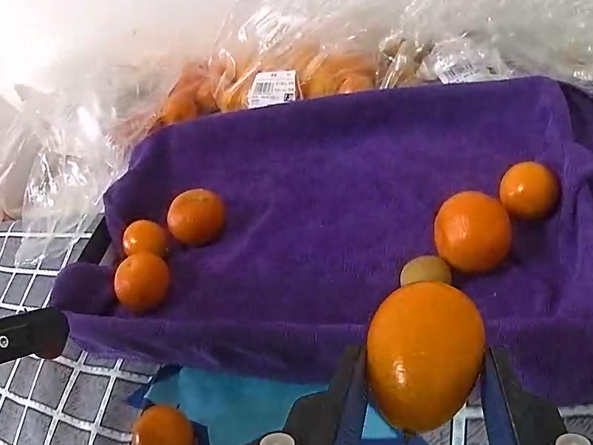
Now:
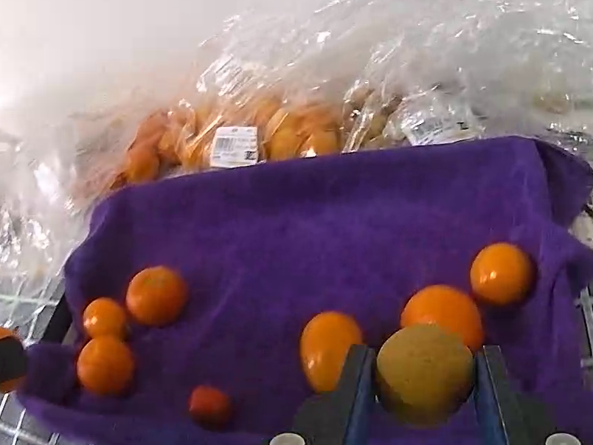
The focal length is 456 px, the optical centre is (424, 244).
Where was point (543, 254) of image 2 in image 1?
[567, 171]
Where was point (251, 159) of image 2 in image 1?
[290, 99]
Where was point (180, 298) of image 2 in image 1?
[218, 218]
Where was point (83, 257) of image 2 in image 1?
[122, 188]
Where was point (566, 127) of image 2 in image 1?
[589, 75]
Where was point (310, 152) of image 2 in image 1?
[347, 90]
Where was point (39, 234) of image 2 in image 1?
[77, 174]
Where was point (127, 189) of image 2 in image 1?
[166, 129]
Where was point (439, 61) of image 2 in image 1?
[470, 12]
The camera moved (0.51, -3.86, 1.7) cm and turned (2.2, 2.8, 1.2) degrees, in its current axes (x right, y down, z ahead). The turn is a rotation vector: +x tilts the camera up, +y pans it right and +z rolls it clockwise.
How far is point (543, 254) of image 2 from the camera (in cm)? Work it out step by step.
Same point in image 1: (567, 171)
Lens distortion: too large to triangulate
Depth by eye ≈ 22.8 cm
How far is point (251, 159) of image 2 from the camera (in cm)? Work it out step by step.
Same point in image 1: (290, 99)
Lens distortion: too large to triangulate
Depth by eye ≈ 36.0 cm
